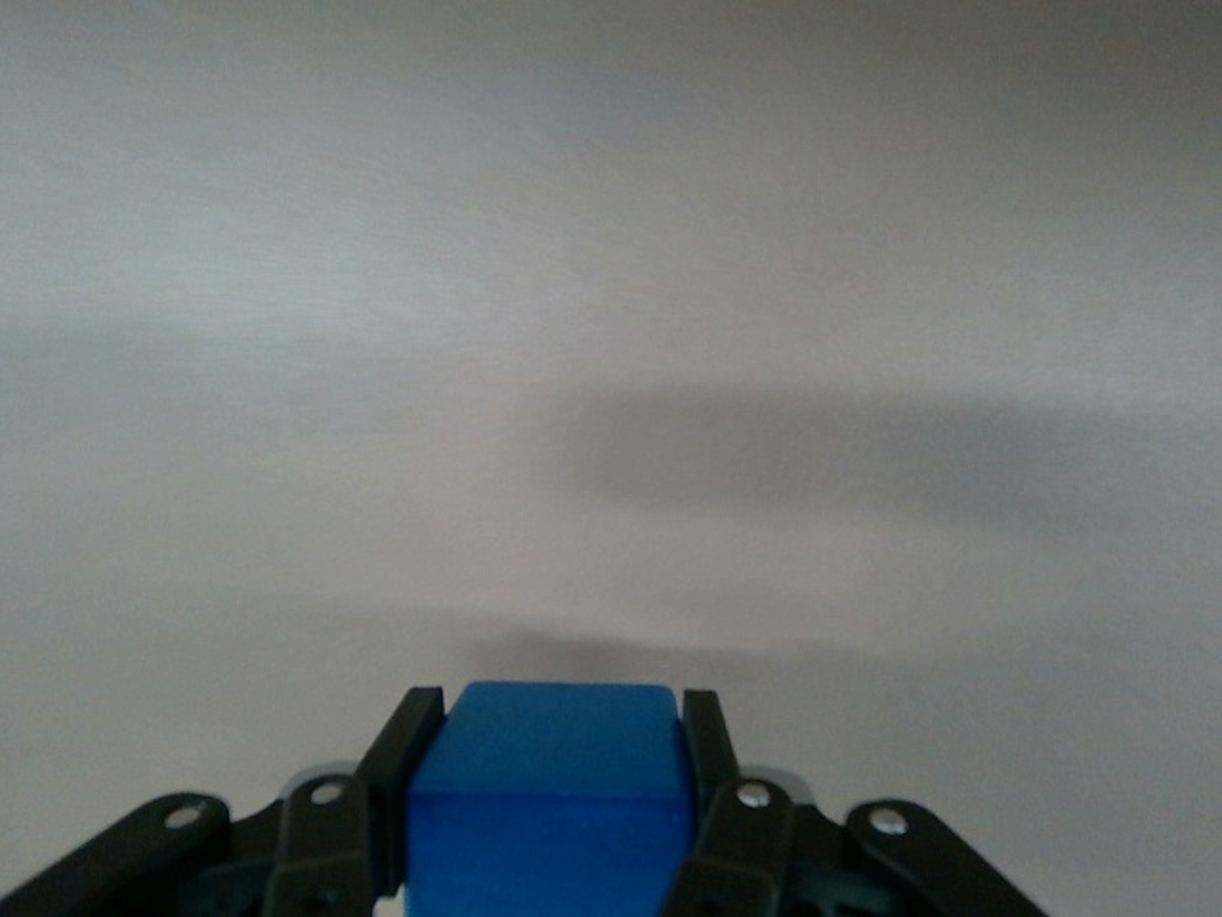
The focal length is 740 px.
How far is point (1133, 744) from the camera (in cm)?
19.1
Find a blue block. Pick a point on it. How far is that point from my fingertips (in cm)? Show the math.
Where the fingertips would meet: pixel (567, 730), depth ≈ 16.4 cm
Blue block: pixel (550, 812), depth ≈ 11.7 cm
Ahead = object depth - fingertip depth = 11.7 - 16.4 = -4.7 cm
Right of the fingertips ≈ 0.0 cm
Down from the fingertips ≈ -0.4 cm
Total distance = √(ahead² + right² + down²) = √((-4.7)² + 0.0² + (-0.4)²) = 4.7 cm
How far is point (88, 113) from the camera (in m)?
0.18
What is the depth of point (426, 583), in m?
0.19
